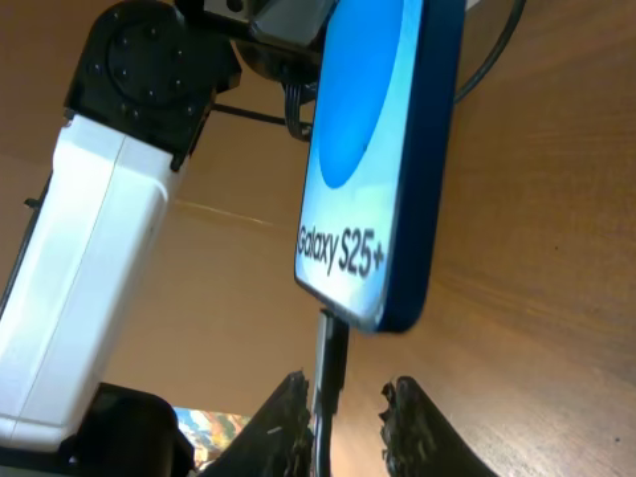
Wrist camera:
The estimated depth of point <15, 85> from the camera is 77.1 cm.
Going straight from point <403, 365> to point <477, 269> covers 18.7 cm.
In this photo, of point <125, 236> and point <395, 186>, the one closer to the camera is point <395, 186>.
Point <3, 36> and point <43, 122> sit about 14.8 cm from each other.
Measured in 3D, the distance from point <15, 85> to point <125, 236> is 72.1 cm.
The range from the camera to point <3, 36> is 76.2 cm.
